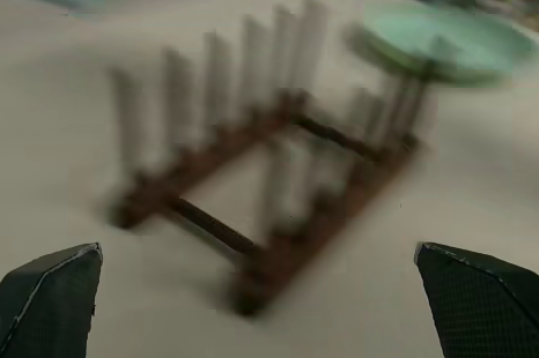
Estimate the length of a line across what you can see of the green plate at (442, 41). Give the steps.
Real size: about 19.6 cm
Opposite edges: (365, 26), (534, 60)
Apparent size = sqrt((534 - 365)^2 + (60 - 26)^2) = 172 px
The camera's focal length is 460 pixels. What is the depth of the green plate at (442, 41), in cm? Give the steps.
Depth = focal length * real size / apparent size = 460 * 19.6 / 172 = 52.4 cm
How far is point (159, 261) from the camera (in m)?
0.26
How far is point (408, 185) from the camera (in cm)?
33.6
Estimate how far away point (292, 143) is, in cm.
36.5
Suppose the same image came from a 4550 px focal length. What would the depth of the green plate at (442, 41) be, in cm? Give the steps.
Depth = focal length * real size / apparent size = 4550 * 19.6 / 172 = 518.5 cm
